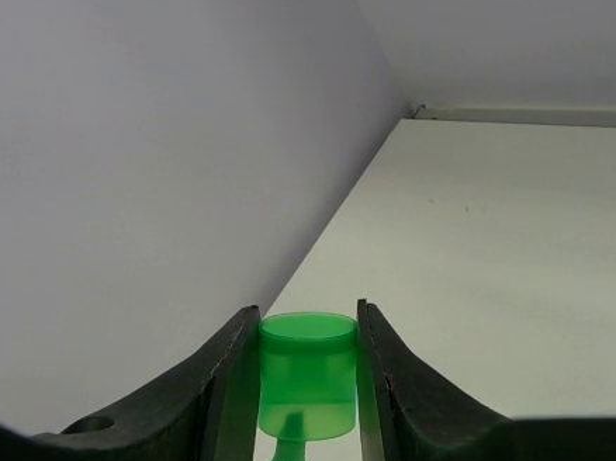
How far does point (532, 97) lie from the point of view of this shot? ~26.3 inches.
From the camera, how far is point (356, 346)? ~5.1 inches.
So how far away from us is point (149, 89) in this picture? ~22.2 inches.
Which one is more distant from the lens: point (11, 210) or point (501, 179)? Point (501, 179).
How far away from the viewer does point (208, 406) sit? ~3.4 inches.
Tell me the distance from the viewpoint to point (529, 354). ~18.7 inches.
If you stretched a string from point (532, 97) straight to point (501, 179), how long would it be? ~4.9 inches.
